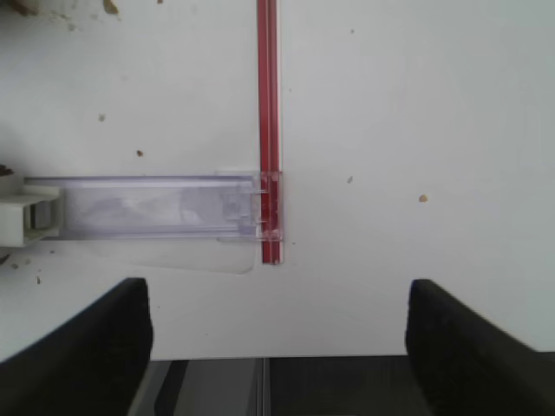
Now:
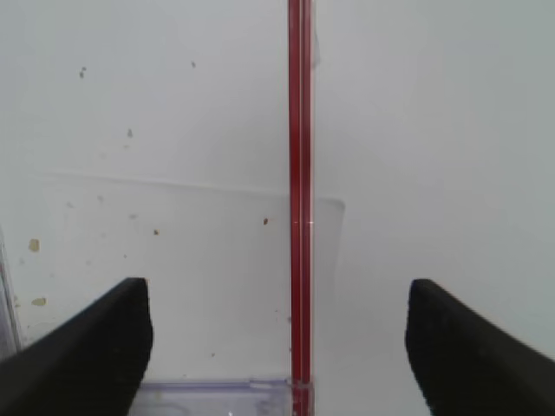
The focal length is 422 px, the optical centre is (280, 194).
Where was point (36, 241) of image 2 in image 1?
out of view
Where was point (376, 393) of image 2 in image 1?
out of view
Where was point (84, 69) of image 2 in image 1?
out of view
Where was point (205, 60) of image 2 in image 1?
out of view
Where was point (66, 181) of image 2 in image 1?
out of view
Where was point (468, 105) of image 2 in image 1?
out of view
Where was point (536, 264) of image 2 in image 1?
out of view
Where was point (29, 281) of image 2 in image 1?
out of view
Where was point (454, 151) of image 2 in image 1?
out of view
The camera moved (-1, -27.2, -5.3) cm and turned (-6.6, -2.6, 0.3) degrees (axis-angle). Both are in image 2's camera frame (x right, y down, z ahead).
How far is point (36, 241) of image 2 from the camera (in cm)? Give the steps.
Same point in image 1: out of view, so can't triangulate
Depth: about 22.6 cm
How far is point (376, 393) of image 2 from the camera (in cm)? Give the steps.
Same point in image 1: out of view, so can't triangulate
Depth: about 24.9 cm
